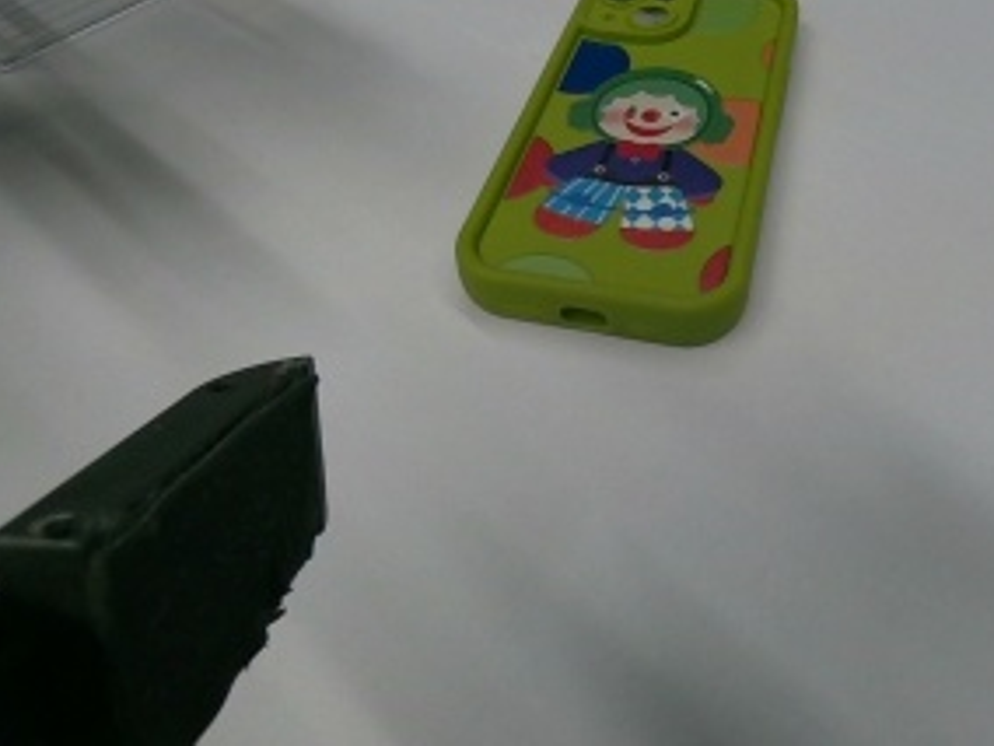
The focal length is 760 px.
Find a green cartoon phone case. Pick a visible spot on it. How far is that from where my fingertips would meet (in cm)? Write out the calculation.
Where the fingertips would meet: pixel (669, 370), depth ≈ 11.2 cm
Green cartoon phone case: pixel (607, 246), depth ≈ 19.5 cm
Forward = object depth − fingertip depth = 19.5 − 11.2 = 8.3 cm
Right of the fingertips ≈ -0.9 cm
Down from the fingertips ≈ -2.7 cm
Straight-line distance = √(forward² + right² + down²) = √(8.3² + (-0.9)² + (-2.7)²) = 8.8 cm
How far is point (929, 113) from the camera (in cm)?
23.3
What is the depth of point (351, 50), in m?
0.28
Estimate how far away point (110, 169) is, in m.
0.25
